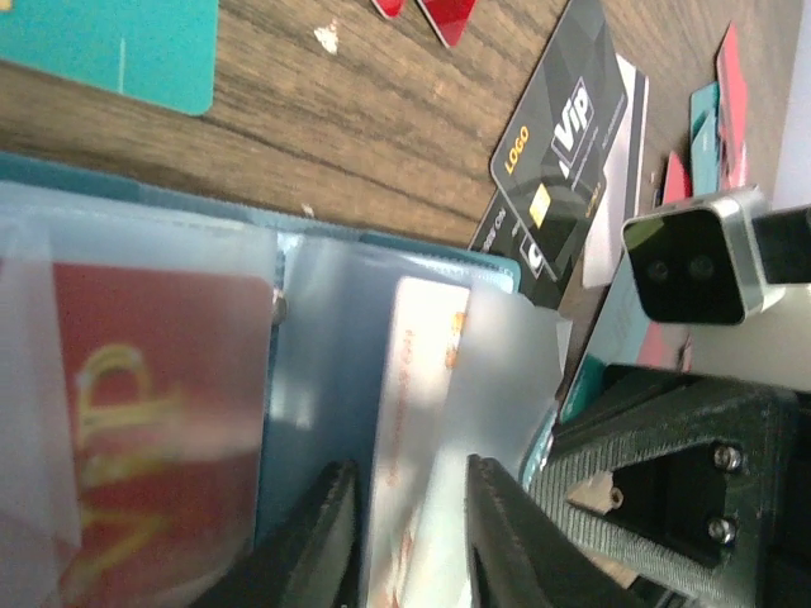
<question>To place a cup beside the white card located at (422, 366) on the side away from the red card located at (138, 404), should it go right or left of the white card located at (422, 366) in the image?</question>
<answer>right</answer>
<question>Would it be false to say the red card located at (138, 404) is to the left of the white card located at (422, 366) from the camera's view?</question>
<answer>no</answer>
